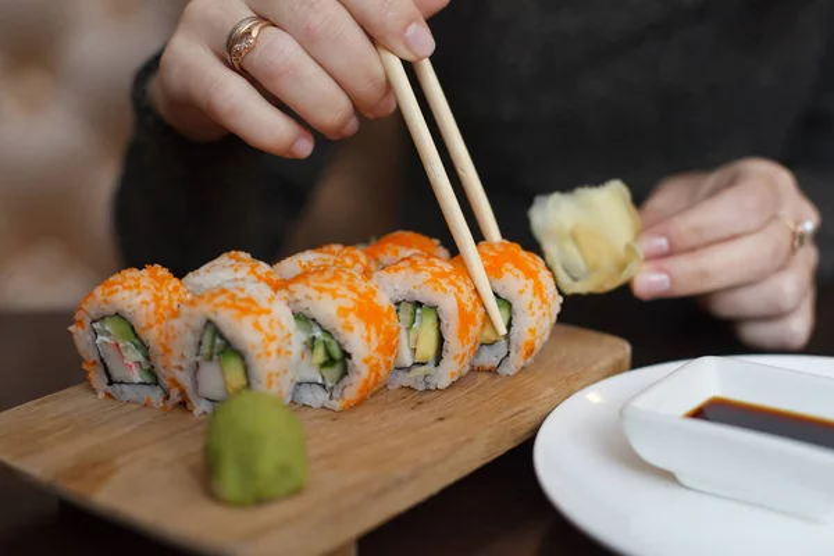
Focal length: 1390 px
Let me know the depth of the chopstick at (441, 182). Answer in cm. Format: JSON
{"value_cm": 49.4}

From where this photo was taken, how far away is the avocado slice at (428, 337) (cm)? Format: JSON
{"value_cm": 49.4}

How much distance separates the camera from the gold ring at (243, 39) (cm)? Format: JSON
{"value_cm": 50.2}

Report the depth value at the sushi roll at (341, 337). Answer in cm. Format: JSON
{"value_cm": 46.7}

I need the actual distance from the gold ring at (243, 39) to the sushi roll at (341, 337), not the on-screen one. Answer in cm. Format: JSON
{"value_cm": 11.8}

